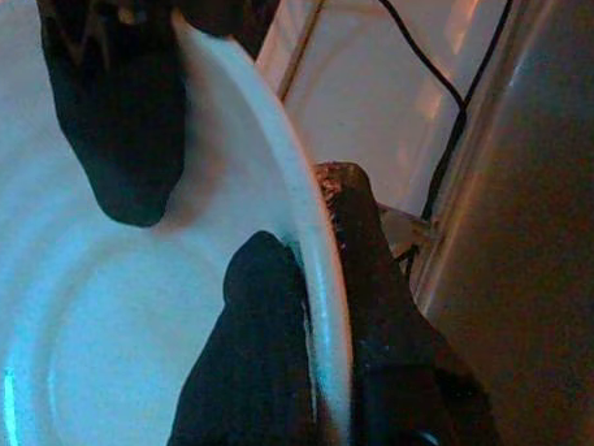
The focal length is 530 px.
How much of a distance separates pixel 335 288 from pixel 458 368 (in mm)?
17

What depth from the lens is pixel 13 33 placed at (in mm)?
124

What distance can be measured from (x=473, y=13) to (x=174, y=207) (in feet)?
1.833

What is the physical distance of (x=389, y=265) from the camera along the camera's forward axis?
2.86 inches

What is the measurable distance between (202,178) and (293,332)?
6.5 centimetres

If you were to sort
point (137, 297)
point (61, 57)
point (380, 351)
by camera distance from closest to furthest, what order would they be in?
point (380, 351) < point (61, 57) < point (137, 297)

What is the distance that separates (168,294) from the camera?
0.134 m

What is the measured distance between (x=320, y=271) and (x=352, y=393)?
1.5 centimetres

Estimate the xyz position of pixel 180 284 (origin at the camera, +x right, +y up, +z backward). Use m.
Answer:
(-0.030, -0.016, -0.132)

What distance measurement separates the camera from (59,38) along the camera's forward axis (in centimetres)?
10.4

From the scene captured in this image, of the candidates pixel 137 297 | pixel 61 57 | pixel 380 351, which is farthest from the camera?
pixel 137 297

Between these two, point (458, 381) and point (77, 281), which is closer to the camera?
point (458, 381)

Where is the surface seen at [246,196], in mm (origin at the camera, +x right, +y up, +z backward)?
(-11, 5, -110)

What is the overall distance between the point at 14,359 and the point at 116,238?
5.1 centimetres

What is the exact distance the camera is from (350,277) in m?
0.069

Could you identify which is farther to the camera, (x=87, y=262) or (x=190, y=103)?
(x=87, y=262)

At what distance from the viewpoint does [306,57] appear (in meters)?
0.597

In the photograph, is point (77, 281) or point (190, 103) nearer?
point (190, 103)

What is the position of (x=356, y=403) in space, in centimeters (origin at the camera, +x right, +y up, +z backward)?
(0.7, -2.1, -6.2)

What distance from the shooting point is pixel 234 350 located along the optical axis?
0.213ft

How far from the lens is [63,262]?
0.497 ft

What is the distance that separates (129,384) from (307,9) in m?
0.538

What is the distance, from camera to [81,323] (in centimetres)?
14.9
